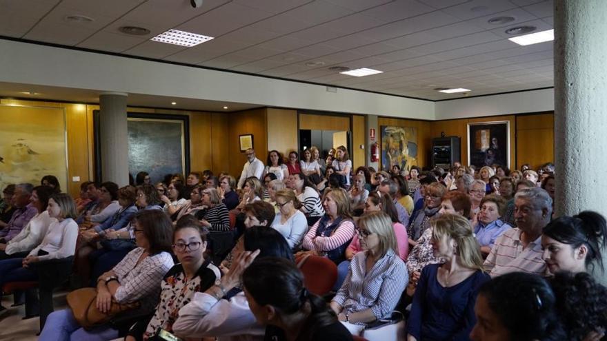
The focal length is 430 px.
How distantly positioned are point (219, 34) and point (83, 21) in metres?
1.80

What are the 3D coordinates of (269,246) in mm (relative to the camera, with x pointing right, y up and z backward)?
(-178, -400, -2273)

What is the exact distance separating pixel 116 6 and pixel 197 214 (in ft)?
8.92

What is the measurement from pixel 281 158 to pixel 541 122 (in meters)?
7.69

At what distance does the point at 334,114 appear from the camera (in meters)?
11.5

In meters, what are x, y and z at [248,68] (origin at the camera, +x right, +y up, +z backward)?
(-1.11, 2.06, -8.79)

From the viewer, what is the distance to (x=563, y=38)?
2768mm

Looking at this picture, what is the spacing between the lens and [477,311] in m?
1.38

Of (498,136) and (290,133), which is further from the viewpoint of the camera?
(498,136)

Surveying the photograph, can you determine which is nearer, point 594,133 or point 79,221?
point 594,133

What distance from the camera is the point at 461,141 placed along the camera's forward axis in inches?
548

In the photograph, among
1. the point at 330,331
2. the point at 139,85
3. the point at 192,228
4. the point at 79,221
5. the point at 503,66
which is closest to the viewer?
the point at 330,331

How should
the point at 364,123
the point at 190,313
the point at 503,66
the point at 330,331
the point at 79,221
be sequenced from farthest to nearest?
the point at 364,123, the point at 503,66, the point at 79,221, the point at 190,313, the point at 330,331

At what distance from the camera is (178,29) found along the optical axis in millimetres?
6195

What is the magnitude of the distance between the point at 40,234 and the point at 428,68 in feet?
24.9

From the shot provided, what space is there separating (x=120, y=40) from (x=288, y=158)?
15.3ft

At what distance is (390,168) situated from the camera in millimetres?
13109

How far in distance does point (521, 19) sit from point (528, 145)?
25.1 feet

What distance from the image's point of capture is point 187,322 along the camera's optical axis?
6.67 ft

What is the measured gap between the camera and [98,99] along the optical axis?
26.8 ft

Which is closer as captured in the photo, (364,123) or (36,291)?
(36,291)

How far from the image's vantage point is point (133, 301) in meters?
2.82

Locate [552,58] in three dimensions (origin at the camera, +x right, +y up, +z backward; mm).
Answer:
(4842, 2176, -8469)
